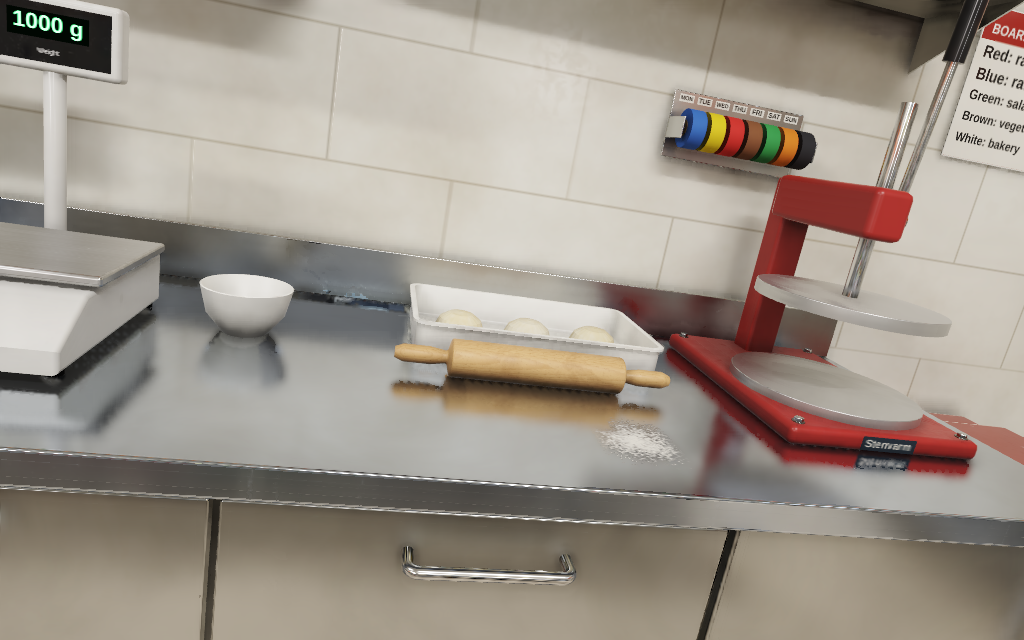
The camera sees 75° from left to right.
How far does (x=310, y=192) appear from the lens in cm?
122.7

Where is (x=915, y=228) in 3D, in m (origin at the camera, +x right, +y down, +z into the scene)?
(0.889, -0.202, 1.462)

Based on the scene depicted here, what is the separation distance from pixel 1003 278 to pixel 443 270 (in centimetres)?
129.7

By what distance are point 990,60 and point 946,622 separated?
1.132m

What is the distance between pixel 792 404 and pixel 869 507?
23.6 centimetres

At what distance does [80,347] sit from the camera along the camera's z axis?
2.510 ft

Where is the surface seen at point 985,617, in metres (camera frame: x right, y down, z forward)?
(0.645, 0.405, 0.903)

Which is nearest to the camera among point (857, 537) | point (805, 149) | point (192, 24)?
point (857, 537)

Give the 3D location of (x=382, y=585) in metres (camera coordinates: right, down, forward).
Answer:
(-0.142, 0.292, 0.729)

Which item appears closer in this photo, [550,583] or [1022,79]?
[550,583]

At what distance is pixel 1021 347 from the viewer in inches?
63.10

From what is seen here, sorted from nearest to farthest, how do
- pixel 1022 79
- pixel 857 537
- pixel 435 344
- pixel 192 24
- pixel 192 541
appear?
pixel 192 541
pixel 857 537
pixel 435 344
pixel 192 24
pixel 1022 79

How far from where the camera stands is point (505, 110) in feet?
4.081

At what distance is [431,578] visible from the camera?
0.688 m

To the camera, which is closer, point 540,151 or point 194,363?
point 194,363

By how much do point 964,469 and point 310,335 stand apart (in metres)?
0.989

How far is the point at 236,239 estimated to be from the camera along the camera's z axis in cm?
120.9

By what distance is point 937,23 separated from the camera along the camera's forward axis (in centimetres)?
129.0

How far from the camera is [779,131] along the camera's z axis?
1.255m

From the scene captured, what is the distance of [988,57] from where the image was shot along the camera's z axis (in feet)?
4.486

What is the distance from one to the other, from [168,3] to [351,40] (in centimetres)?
29.8

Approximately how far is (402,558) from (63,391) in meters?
0.406

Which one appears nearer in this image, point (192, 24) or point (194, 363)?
point (194, 363)
